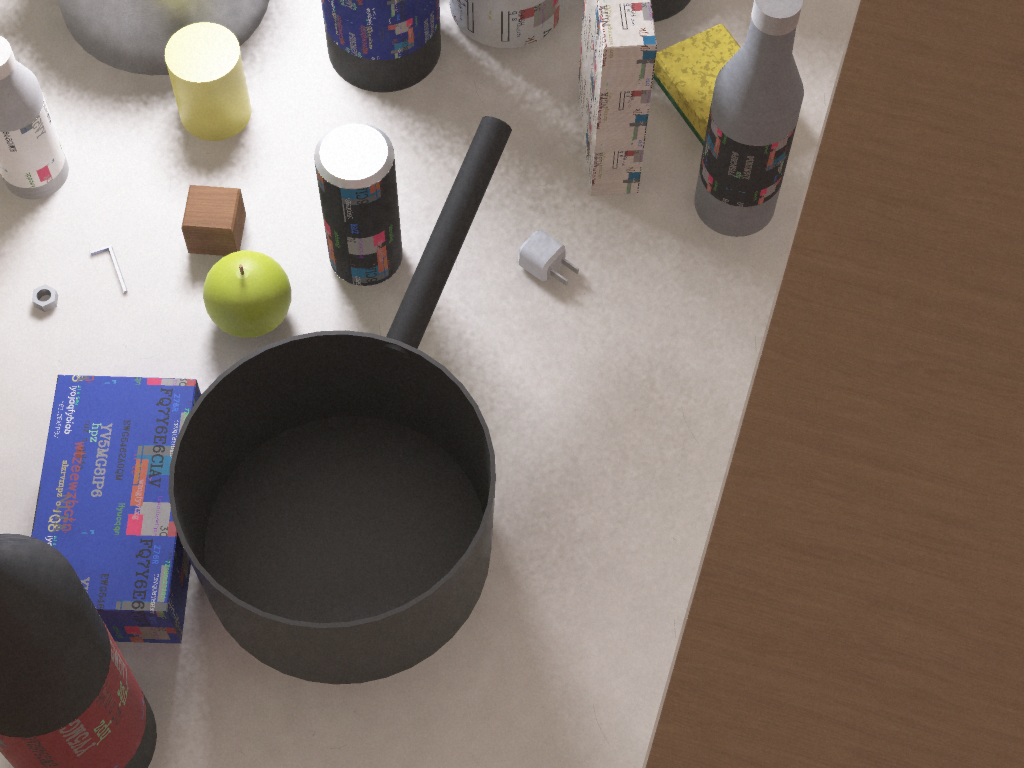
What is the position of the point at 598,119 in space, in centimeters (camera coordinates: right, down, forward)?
(6.0, -18.3, 124.7)

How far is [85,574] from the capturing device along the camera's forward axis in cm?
112.9

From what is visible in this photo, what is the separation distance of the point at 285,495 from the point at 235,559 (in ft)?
0.182

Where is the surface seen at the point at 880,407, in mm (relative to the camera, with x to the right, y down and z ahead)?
(472, 30, 2305)

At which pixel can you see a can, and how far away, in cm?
[359, 203], 119.5 cm

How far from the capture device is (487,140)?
1183mm

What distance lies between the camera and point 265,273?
123.8 centimetres

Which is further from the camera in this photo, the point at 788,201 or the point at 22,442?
the point at 788,201

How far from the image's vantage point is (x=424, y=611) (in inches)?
42.71

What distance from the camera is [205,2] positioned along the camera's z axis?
1.322 m

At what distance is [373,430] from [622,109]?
280 millimetres

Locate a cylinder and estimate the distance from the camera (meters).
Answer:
(208, 81), 1.289 meters

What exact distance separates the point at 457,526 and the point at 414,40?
0.374 metres

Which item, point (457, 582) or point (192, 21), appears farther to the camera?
point (192, 21)

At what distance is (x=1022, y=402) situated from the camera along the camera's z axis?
231.0 cm

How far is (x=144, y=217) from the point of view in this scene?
1321mm

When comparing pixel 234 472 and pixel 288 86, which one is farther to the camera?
pixel 288 86

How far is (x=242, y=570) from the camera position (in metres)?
1.190

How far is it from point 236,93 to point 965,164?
1.427 metres
